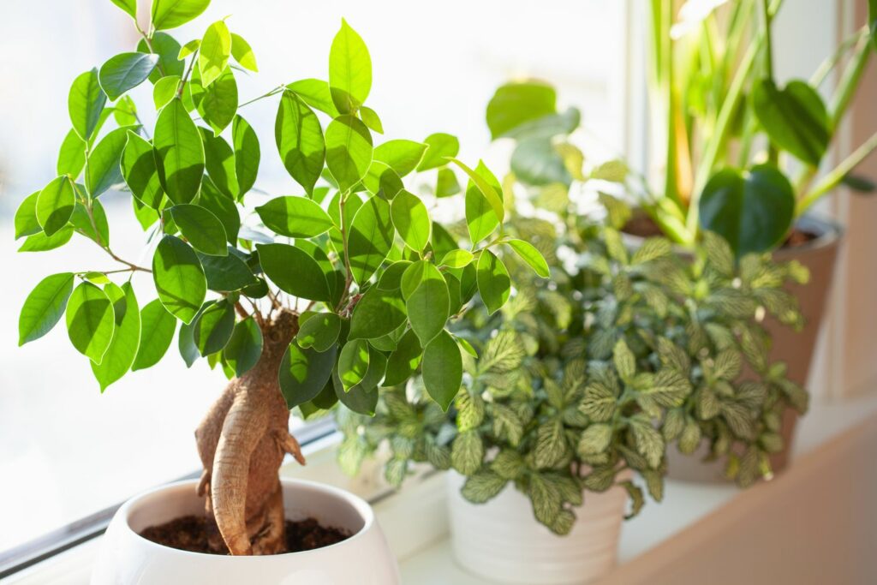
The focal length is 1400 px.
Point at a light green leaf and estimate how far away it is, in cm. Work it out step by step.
Position in the image: (120, 337)
Endpoints: (104, 390), (130, 283)
Apparent size = sqrt((130 - 104)^2 + (390 - 283)^2) = 110 px
Real size: about 5.0 cm
Depth = focal length * real size / apparent size = 1400 * 5.0 / 110 = 63.6 cm
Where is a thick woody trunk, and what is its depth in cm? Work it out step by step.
Position in the image: (249, 450)
Endpoints: (236, 552), (266, 323)
Apparent size = sqrt((266 - 236)^2 + (552 - 323)^2) = 231 px
Real size: about 11.4 cm
Depth = focal length * real size / apparent size = 1400 * 11.4 / 231 = 69.1 cm
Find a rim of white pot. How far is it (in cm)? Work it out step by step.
Position in the image: (285, 481)
Endpoints: (116, 513), (372, 515)
Apparent size = sqrt((372 - 116)^2 + (515 - 513)^2) = 256 px
Real size: about 13.2 cm
Depth = focal length * real size / apparent size = 1400 * 13.2 / 256 = 72.2 cm
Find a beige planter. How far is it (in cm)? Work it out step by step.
Position in the image: (782, 342)
Endpoints: (714, 481), (840, 229)
Apparent size = sqrt((840 - 714)^2 + (481 - 229)^2) = 282 px
Real size: about 20.4 cm
Depth = focal length * real size / apparent size = 1400 * 20.4 / 282 = 101.3 cm
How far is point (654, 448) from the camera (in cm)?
79.9
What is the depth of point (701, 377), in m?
0.867
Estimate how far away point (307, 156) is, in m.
0.606
